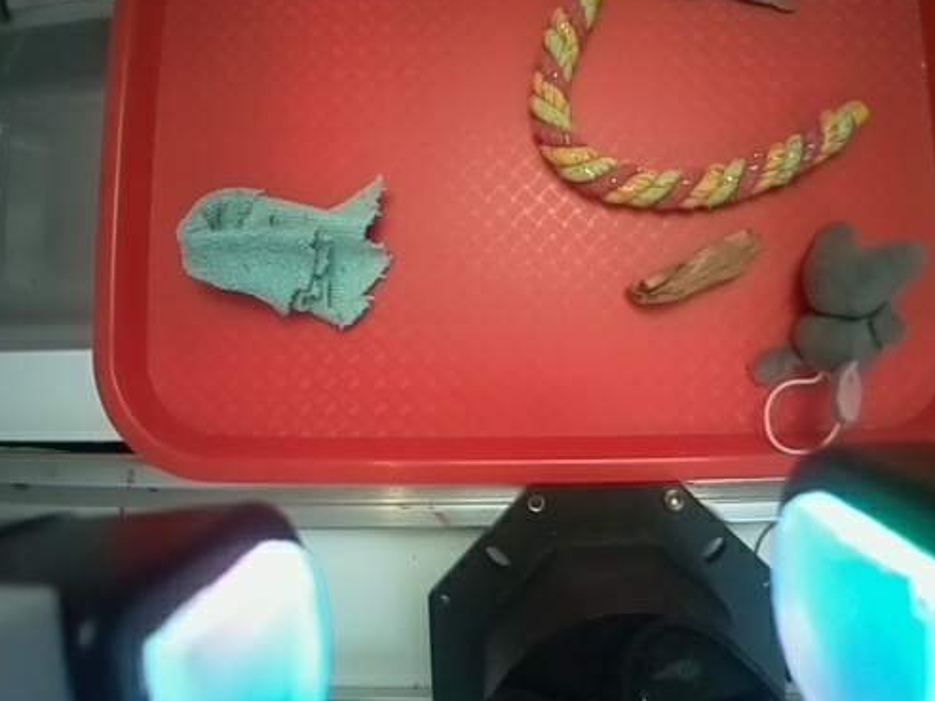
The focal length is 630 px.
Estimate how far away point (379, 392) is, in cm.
28.2
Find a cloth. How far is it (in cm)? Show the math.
Pixel: (282, 249)
Edges: (183, 264), (386, 252)
Span in pixels = √((386 − 183)² + (264 − 252)²) = 203 px
Physical span ≈ 8.5 cm
Depth = focal length × physical span ÷ span in pixels = 630 × 8.5 ÷ 203 = 26.4 cm
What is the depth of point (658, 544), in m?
0.27
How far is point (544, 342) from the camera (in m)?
0.28
